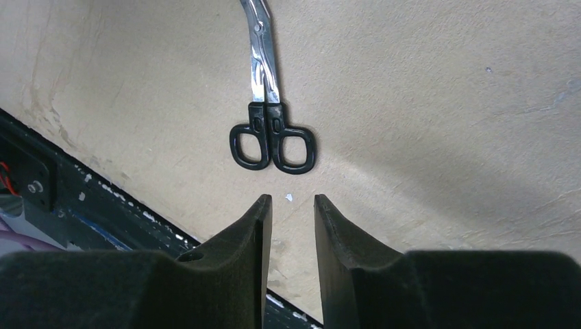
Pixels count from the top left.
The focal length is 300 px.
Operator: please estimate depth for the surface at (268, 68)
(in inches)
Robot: 7.1
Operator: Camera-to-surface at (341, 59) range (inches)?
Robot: 6.5
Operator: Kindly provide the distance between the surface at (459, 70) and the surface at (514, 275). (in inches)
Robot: 5.6
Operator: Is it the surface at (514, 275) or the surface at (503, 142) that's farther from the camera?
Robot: surface at (503, 142)
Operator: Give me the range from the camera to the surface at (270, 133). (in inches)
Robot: 7.7
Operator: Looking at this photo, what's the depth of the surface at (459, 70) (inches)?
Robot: 5.8
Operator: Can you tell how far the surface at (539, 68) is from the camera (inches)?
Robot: 5.3
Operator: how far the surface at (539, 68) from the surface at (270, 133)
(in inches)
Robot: 5.7
